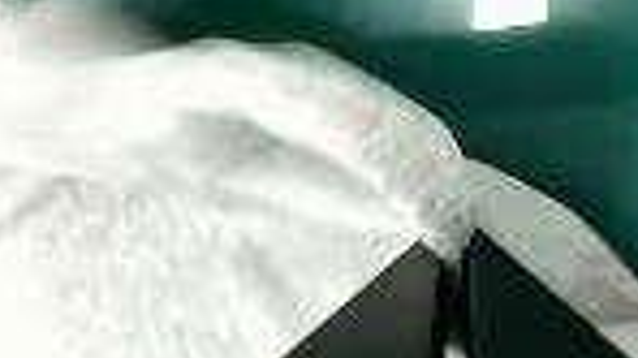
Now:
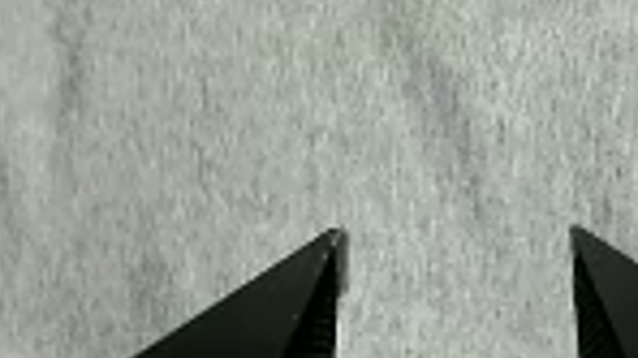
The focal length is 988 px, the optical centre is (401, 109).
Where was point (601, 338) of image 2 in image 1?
on the gripper
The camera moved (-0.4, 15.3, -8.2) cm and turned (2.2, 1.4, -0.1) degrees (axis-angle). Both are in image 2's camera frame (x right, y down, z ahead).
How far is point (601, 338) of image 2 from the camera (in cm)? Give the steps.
Match in image 1: it moves with the camera, so can't triangulate
Depth ≈ 14.8 cm
